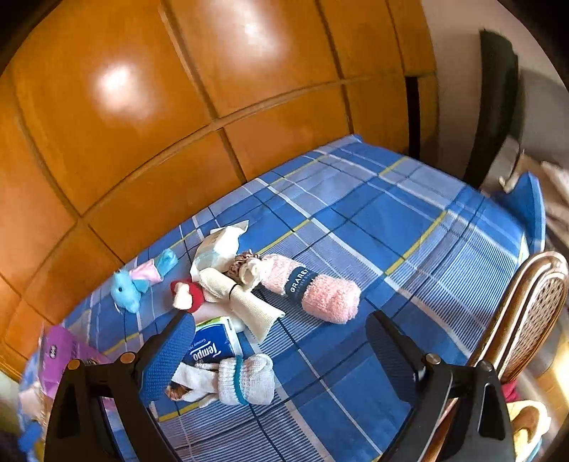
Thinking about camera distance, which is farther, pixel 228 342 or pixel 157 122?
pixel 157 122

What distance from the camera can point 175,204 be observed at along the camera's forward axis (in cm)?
46.5

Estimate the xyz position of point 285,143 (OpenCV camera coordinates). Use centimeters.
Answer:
(1.5, -27.1, 52.2)

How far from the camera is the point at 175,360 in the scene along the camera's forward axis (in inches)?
3.23

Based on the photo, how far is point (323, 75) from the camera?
44.9 cm

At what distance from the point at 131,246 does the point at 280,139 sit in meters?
0.46

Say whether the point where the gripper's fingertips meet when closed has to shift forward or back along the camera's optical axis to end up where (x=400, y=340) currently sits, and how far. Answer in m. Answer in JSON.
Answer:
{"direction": "back", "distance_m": 0.055}

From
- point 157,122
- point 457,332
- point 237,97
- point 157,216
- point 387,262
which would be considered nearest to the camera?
point 457,332

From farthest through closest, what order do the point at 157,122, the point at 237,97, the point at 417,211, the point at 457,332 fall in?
the point at 237,97
the point at 157,122
the point at 417,211
the point at 457,332

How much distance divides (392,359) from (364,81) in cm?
75.6

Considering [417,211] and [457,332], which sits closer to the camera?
[457,332]

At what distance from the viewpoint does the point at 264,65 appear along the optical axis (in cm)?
37.5

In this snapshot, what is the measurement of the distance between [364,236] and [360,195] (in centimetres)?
10.1

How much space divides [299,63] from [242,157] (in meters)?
0.29

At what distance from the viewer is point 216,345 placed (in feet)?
0.71

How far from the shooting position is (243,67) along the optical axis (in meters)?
0.36

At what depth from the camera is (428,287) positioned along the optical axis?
21.2cm

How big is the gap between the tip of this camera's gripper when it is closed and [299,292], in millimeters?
105

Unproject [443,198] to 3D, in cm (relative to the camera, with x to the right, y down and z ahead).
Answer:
(28.7, -8.6, 29.8)

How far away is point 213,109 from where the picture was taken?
39.1 centimetres

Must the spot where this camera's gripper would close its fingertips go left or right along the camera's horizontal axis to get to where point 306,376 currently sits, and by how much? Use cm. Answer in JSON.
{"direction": "right", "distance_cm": 2.7}

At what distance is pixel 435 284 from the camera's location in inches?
8.26

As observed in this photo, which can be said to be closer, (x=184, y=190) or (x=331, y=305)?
(x=331, y=305)

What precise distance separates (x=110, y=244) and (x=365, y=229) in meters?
0.55

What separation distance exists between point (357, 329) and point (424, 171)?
0.36m

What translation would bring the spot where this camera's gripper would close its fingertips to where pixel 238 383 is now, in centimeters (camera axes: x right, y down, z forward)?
(-3.9, 8.9, 4.2)

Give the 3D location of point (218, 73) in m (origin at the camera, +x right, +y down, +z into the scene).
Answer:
(-0.131, -0.373, 0.344)
